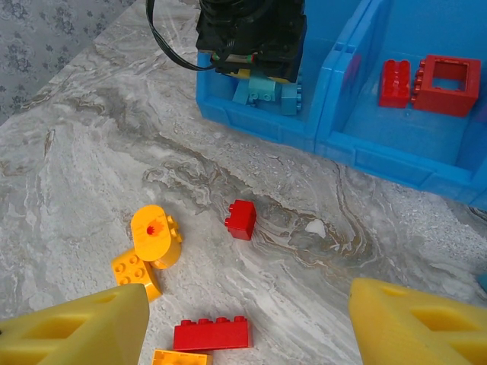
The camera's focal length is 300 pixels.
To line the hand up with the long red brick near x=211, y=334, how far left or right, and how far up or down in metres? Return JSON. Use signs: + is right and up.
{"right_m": -0.03, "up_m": -0.15}
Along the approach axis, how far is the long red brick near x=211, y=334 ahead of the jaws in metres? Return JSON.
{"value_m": 0.10}
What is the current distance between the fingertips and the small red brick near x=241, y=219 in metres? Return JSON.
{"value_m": 0.20}
